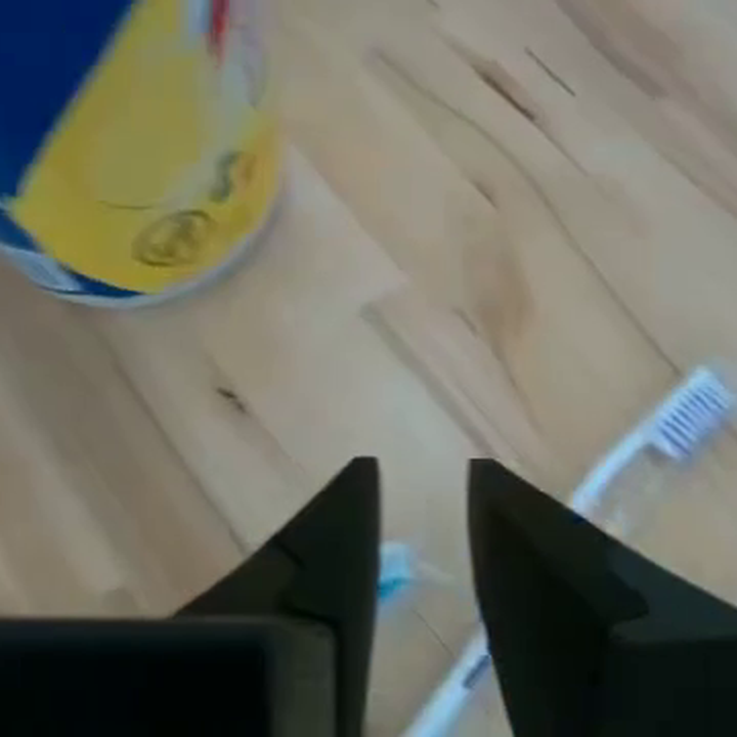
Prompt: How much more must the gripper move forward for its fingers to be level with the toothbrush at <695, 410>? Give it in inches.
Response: 3.8 inches along the approach axis.

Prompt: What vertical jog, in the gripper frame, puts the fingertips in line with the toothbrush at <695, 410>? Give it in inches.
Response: Go 1.2 inches down.

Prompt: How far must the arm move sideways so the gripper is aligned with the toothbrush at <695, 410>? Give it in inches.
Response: From here, 3.7 inches right.

